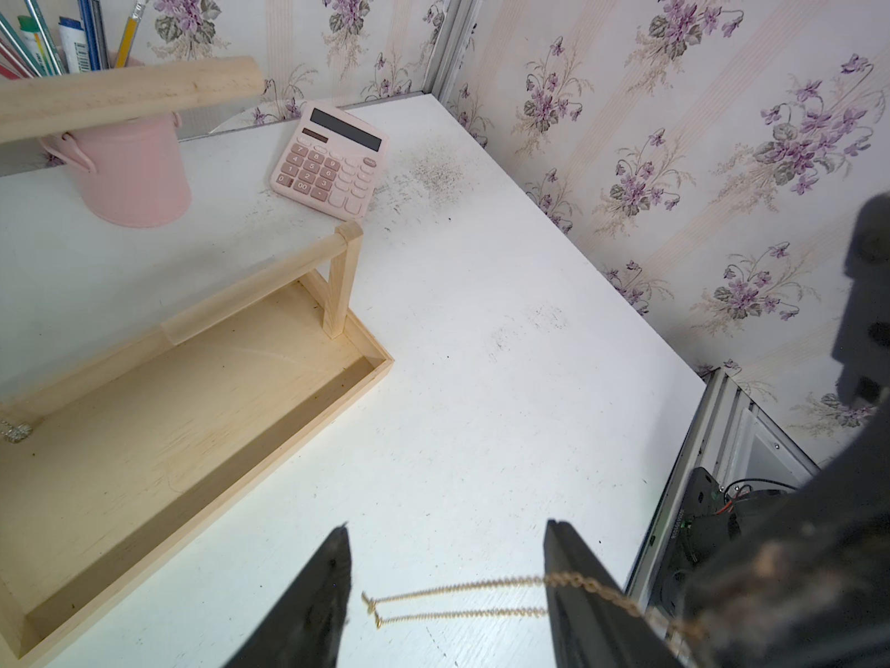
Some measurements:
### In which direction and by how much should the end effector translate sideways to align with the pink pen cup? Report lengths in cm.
28.8 cm to the left

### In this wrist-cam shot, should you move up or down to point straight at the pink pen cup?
up

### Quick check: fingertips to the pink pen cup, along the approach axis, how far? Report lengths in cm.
29.0 cm

